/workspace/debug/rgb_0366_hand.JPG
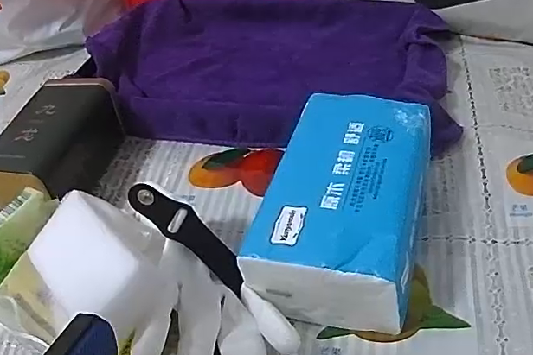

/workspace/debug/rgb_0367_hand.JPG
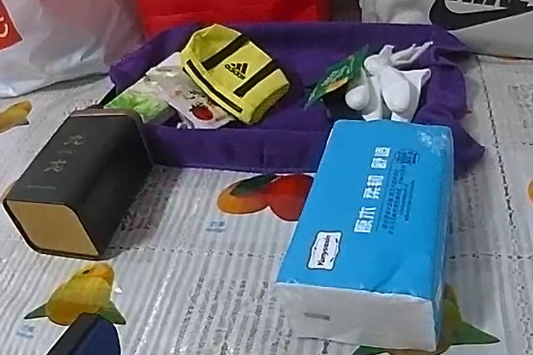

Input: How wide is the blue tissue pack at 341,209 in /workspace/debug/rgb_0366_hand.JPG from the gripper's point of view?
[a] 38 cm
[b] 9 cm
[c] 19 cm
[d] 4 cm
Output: b
